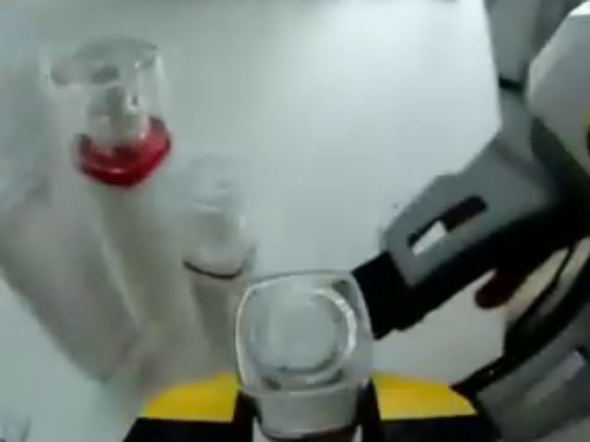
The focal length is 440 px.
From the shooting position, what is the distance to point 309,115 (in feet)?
1.412

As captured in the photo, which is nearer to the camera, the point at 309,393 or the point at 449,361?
the point at 309,393

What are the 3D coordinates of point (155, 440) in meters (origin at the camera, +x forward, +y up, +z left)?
(0.077, -0.044, 0.027)

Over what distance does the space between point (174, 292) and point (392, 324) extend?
0.133 meters

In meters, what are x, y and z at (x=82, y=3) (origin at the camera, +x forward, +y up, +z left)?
(0.704, 0.412, 0.411)

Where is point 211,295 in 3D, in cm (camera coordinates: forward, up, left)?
(19.9, -3.4, 3.8)

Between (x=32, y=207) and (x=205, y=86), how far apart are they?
36.7cm

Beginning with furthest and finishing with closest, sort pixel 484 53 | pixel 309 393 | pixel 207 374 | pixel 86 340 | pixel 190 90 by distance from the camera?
pixel 484 53
pixel 190 90
pixel 207 374
pixel 86 340
pixel 309 393

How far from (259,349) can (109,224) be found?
117mm

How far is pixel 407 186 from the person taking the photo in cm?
36.0

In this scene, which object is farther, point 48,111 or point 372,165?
point 372,165

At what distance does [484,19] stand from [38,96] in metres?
0.806

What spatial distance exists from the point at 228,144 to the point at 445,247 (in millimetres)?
292

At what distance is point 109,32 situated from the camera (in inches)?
23.13

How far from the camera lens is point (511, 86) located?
1.972m

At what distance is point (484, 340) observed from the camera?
0.845 feet

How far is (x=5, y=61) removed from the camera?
0.520 m

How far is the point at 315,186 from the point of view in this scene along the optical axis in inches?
13.99

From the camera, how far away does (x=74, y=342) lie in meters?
0.169

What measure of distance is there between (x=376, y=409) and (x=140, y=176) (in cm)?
12.8

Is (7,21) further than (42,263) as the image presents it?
Yes

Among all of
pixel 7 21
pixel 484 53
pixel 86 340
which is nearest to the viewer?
pixel 86 340

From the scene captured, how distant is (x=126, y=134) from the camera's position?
0.542ft
